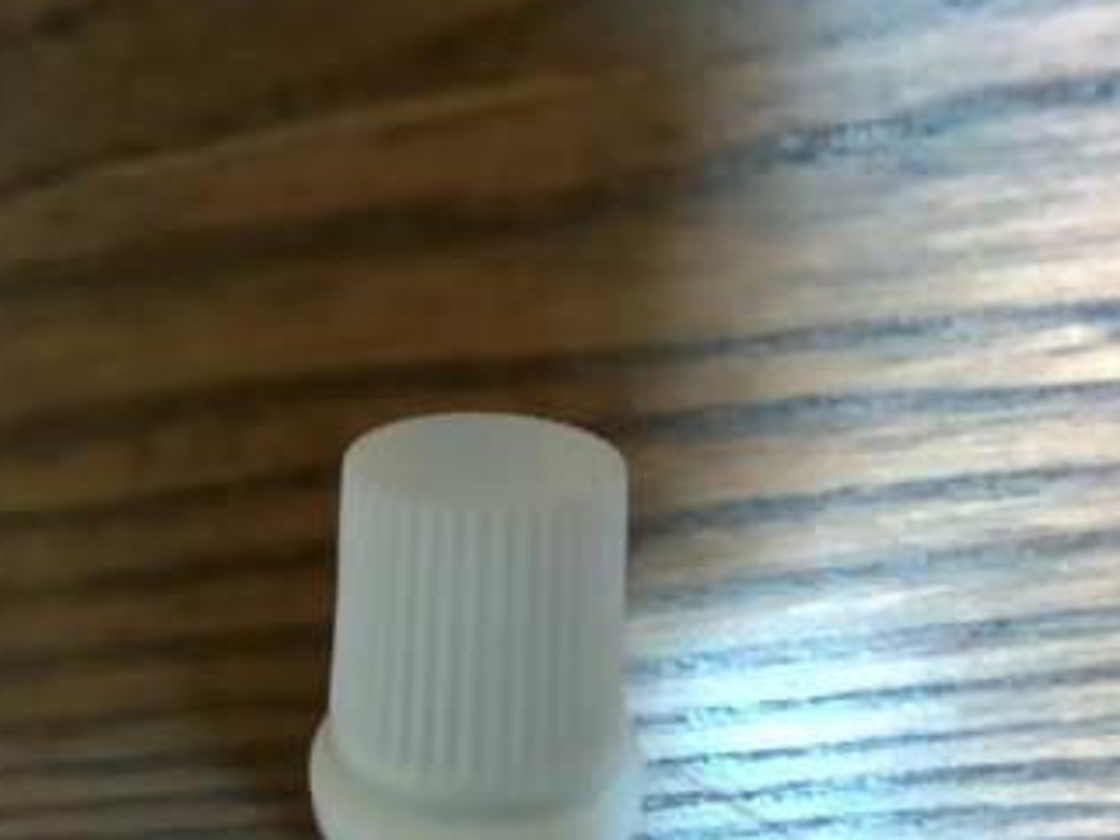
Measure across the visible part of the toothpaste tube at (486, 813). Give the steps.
True span ≈ 1.9 cm
Edges: (320, 813), (635, 813)
Span in the image = 635 - 320 = 315 px
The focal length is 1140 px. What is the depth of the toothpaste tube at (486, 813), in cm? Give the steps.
Distance from the camera = focal length * true span / span in the image = 1140 * 1.9 / 315 = 6.9 cm
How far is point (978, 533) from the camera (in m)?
0.080
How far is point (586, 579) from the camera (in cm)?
6.3
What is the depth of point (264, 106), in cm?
6.8
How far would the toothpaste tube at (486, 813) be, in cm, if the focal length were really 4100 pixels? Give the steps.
Distance from the camera = focal length * true span / span in the image = 4100 * 1.9 / 315 = 24.7 cm
